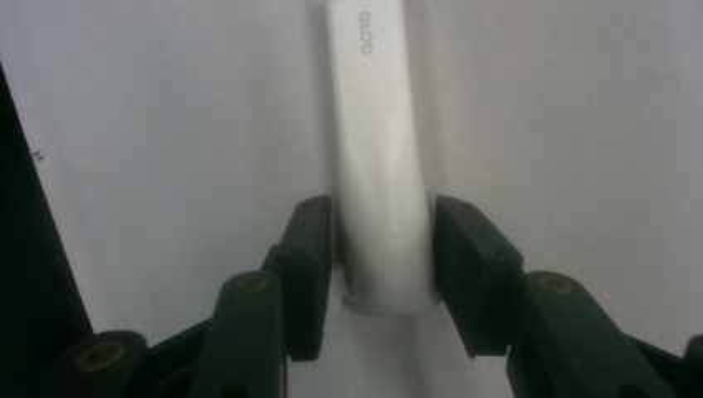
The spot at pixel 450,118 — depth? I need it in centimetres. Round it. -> approximately 11 centimetres
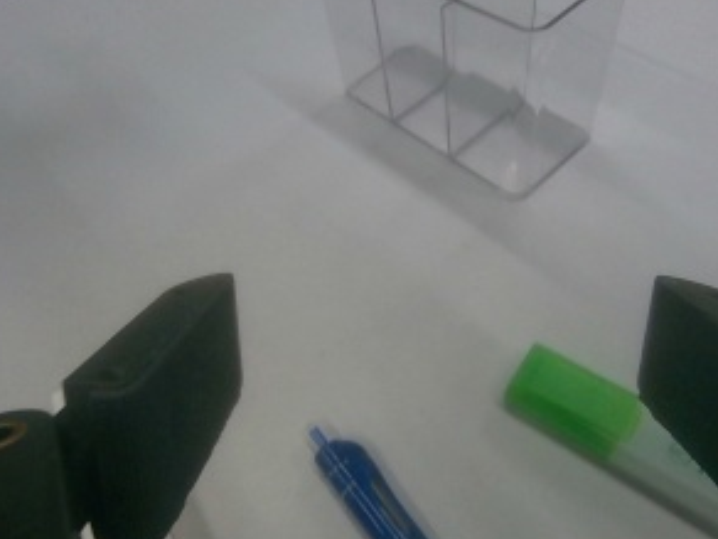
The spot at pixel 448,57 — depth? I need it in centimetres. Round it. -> approximately 21 centimetres
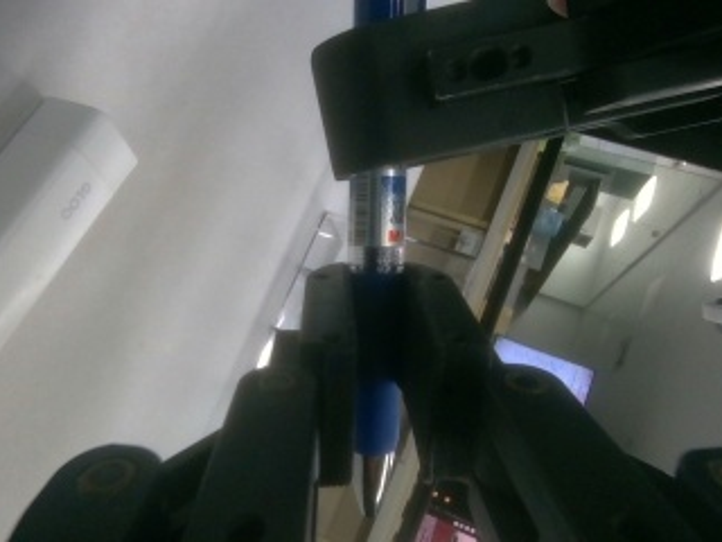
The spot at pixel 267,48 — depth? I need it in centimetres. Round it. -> approximately 20 centimetres
